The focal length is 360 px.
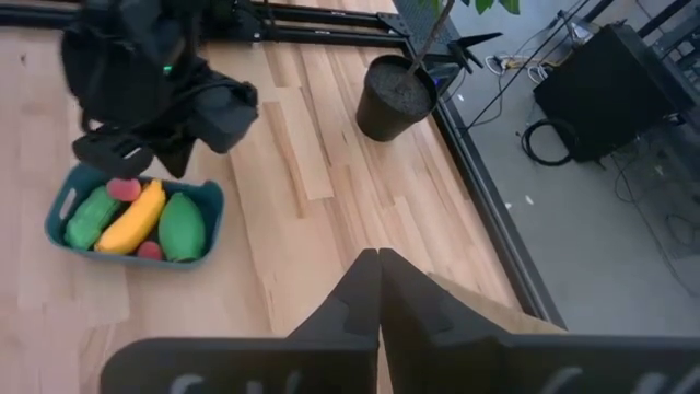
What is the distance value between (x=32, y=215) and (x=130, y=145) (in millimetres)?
189

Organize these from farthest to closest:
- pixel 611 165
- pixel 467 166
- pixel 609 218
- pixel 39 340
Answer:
pixel 611 165, pixel 609 218, pixel 467 166, pixel 39 340

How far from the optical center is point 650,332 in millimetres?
1842

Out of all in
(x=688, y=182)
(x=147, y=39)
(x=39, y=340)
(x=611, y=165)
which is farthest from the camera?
(x=688, y=182)

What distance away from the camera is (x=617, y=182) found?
233.4 cm

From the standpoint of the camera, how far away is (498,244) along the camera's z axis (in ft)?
1.93

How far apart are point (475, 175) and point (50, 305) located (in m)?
0.61

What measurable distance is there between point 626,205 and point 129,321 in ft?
9.08

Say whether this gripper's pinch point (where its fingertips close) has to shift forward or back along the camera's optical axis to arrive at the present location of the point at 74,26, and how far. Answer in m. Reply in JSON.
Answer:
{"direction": "forward", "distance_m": 0.100}

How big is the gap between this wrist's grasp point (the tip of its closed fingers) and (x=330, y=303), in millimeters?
42

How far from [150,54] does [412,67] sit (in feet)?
1.27

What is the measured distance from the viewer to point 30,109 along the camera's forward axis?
0.43 meters

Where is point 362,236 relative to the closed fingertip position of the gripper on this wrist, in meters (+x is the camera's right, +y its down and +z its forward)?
(0.012, 0.036, 0.405)

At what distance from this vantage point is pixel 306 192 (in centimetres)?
51.4

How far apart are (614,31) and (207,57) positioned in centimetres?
229.9

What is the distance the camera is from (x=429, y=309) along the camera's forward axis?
6.7 centimetres

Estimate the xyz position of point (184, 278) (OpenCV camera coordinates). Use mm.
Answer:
(-188, 91, 408)

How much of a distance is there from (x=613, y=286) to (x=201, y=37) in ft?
7.40

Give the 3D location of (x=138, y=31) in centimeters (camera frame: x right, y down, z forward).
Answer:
(-13.0, -10.5, 21.9)

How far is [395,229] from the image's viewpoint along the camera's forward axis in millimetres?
540

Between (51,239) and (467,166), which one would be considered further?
(467,166)

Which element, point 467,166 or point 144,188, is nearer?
point 144,188

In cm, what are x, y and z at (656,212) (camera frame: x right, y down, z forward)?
(205.8, 8.9, 233.4)

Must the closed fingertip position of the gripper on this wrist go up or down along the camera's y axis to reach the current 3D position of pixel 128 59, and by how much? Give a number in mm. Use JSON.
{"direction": "up", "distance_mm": 107}

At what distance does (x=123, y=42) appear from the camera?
216 millimetres

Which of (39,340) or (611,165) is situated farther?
(611,165)

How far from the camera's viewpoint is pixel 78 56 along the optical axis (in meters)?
0.22
